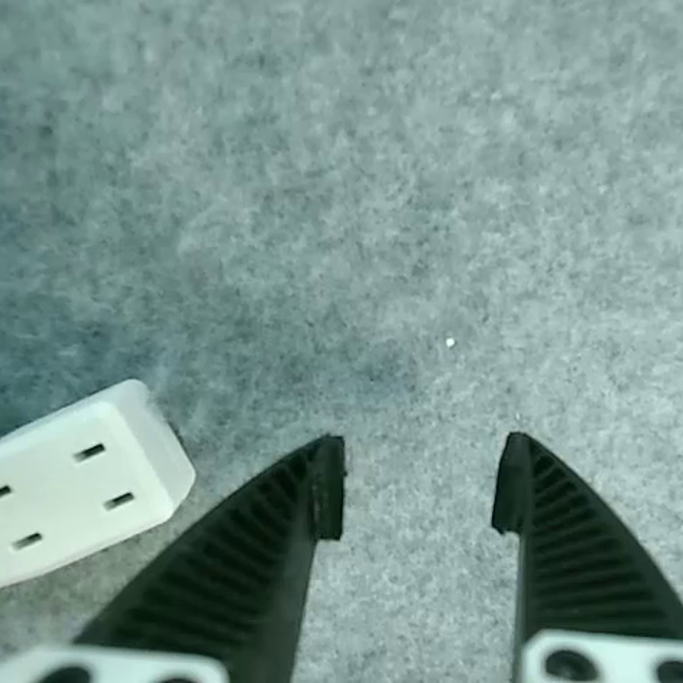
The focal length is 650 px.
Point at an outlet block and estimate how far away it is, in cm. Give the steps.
Position in the image: (56, 481)
Endpoints: (24, 427), (82, 558)
Span in the image = sqrt((82 - 24)^2 + (558 - 427)^2) = 143 px
True span ≈ 2.9 cm
Distance from the camera = focal length * true span / span in the image = 650 * 2.9 / 143 = 13.2 cm
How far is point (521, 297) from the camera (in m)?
0.145
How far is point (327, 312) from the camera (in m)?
0.145
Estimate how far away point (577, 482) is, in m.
0.111
